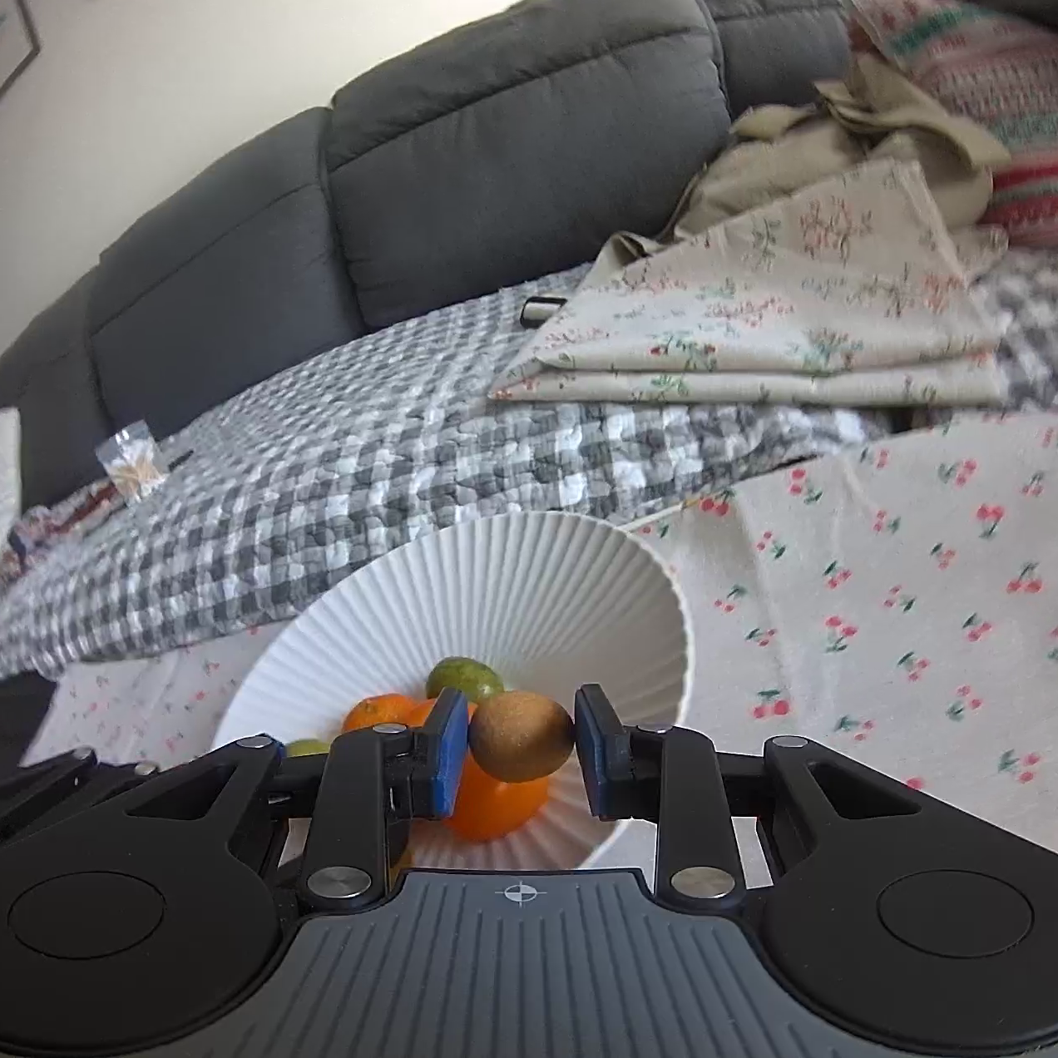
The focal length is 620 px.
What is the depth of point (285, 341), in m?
0.837
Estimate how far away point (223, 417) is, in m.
0.778
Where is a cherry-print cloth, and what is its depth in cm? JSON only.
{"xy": [958, 605], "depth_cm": 19.6}
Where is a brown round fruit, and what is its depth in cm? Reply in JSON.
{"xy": [523, 733], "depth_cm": 12.8}
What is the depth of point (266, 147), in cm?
79.1
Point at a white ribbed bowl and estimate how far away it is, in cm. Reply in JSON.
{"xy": [561, 601], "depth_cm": 26.5}
